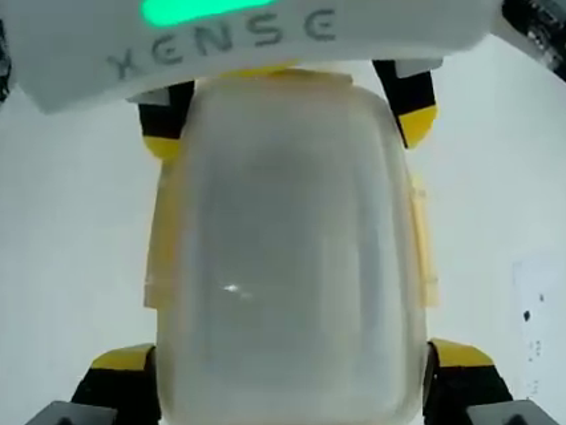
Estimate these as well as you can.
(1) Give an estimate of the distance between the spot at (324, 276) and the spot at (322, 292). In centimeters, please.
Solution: about 0.6 cm
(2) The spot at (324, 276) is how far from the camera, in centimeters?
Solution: about 10.7 cm
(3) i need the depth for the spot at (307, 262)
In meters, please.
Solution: about 0.108 m
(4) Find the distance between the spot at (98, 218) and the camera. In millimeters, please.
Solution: about 176 mm
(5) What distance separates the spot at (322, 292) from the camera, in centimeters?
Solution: about 10.4 cm
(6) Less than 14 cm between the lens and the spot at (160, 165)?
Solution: no
